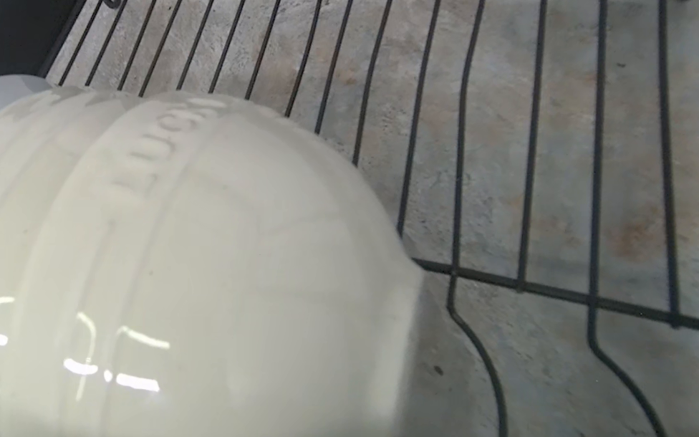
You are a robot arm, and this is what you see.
The surface at (x=638, y=149) lies at roughly 20.5cm from the camera.
The surface at (x=478, y=46) has a depth from the camera of 22.7cm.
The camera sees the surface at (x=223, y=20) at a depth of 25.0cm.
The distance between the lens and the surface at (x=190, y=359) is 7.1cm.
As the crow flies, the surface at (x=478, y=46) to the surface at (x=122, y=210) is 18.7cm.
From the lens, the surface at (x=627, y=367) is about 18.1cm away.
